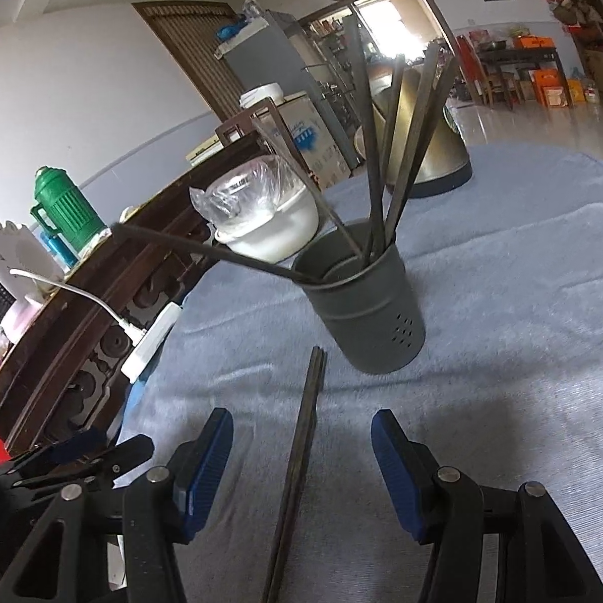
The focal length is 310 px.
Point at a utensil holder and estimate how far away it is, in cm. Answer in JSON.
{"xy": [369, 312], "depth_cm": 20.1}
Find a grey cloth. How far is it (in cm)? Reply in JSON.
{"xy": [554, 280], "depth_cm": 20.4}
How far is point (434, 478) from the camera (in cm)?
7.4
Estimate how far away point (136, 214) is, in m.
0.508
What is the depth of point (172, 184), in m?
0.572
